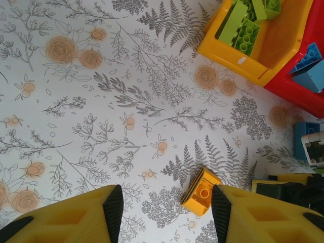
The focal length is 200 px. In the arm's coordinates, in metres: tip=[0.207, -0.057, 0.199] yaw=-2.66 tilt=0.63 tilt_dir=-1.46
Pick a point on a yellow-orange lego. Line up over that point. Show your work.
Yellow-orange lego: at (201, 192)
Spot straight below the gripper: (131, 164)
Gap right in the image ≈ 0.093 m
Gap up in the image ≈ -0.040 m
Image right, in the arm's axes = (cos(yaw), sin(yaw)) = (cos(-2.66), sin(-2.66)) = (-0.886, -0.463)
Image up, in the arm's axes = (-sin(yaw), cos(yaw)) = (0.463, -0.886)
Move = gap right × image right + gap up × image up = 0.093 × (-0.886, -0.463) + (-0.040) × (0.463, -0.886) = (-0.101, -0.008) m
New position = tip + move = (0.207, -0.057) + (-0.101, -0.008) = (0.106, -0.065) m
Length of the move = √((-0.101)² + (-0.008)²) = 0.101 m
Lined up before the move (within 0.02 m)? 0.101 ≥ 0.02, so no
